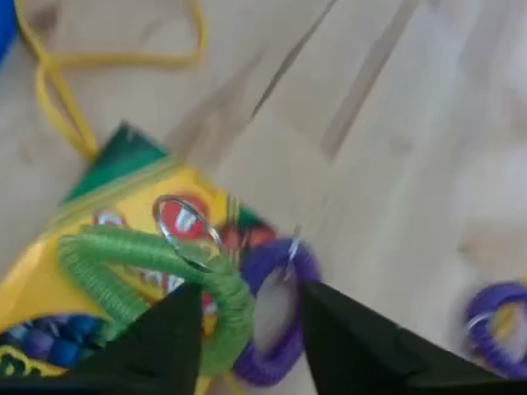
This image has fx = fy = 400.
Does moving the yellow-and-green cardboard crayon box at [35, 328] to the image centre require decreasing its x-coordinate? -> No.
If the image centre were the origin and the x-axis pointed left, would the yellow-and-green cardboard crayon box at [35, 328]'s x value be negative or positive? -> Positive.
